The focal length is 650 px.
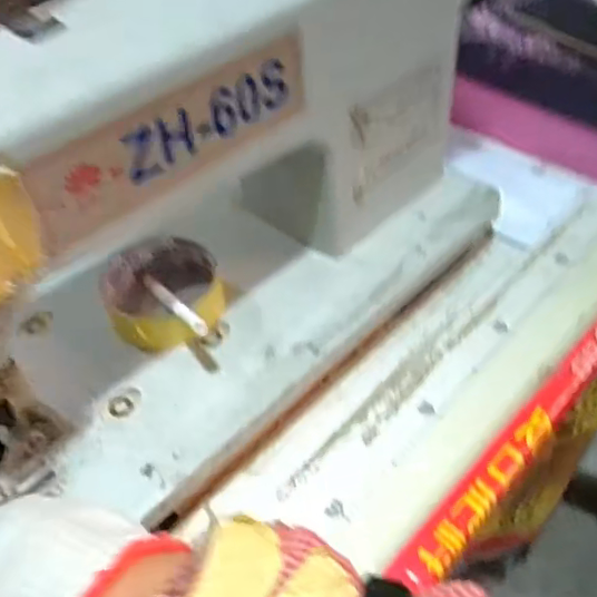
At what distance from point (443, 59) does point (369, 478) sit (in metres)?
0.299

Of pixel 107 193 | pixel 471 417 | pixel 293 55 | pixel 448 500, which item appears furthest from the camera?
pixel 471 417

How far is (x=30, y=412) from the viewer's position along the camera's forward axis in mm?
375

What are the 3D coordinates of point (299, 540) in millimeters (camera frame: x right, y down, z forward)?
(0, 102, 271)

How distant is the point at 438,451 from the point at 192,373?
0.568 ft

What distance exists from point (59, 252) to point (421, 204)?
0.310m

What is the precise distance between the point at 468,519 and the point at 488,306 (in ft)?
0.622

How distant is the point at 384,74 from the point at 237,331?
0.196 meters

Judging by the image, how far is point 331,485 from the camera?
42.5cm

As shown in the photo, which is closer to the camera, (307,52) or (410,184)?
(307,52)

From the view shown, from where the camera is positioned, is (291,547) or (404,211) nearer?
(291,547)

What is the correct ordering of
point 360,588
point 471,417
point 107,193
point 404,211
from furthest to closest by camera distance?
point 404,211 > point 471,417 > point 107,193 > point 360,588

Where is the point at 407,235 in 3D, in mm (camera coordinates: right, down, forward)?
(85, -49, 507)

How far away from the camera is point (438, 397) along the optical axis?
1.542 feet

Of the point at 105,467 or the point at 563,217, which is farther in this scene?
the point at 563,217

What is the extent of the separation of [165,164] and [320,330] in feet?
0.541

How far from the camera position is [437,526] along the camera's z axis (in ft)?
1.302

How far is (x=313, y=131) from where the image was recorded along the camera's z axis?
405mm

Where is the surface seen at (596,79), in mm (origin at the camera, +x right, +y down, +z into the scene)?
(271, -199, 593)

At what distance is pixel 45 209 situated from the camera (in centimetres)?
29.5

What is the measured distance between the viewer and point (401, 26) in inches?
16.47

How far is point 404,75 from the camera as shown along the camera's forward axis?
1.461 ft

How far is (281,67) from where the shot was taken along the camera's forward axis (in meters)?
0.360
